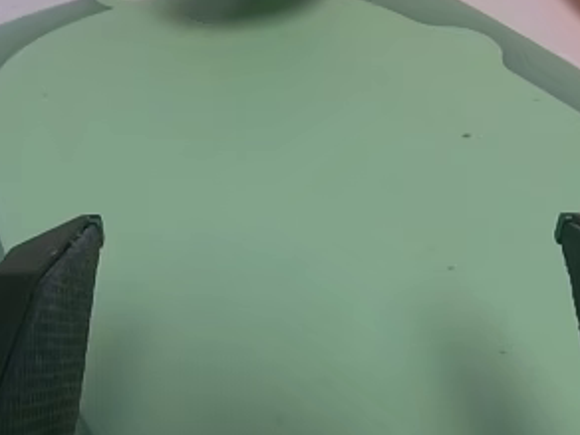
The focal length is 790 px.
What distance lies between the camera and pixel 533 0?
33.1 centimetres

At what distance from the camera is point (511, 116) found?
265mm

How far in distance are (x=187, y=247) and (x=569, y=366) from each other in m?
0.103

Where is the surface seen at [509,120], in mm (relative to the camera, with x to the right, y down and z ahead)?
(73, -33, 263)

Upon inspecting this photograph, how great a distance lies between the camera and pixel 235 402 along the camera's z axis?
0.592ft

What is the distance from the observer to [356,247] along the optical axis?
21.9 cm

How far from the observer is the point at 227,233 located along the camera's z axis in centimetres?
22.3

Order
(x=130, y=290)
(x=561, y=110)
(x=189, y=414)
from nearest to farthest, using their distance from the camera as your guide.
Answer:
(x=189, y=414) → (x=130, y=290) → (x=561, y=110)

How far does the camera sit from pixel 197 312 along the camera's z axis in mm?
200

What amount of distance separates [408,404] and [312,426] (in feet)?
0.074

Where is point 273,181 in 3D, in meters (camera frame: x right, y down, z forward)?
(-0.005, -0.011, 0.241)

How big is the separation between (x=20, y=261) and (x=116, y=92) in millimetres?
180

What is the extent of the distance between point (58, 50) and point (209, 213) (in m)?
0.116

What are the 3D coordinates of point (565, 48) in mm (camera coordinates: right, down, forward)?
(106, -65, 302)

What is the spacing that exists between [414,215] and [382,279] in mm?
28

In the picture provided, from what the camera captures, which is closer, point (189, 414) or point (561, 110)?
point (189, 414)

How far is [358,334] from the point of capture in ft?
0.641

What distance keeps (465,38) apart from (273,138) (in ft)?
0.323

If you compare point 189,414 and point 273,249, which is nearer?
point 189,414

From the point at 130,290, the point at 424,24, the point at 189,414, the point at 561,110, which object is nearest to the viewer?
the point at 189,414

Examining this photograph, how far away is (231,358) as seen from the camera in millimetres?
190

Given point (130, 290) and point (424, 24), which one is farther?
point (424, 24)

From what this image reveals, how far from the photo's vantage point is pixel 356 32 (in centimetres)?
30.8
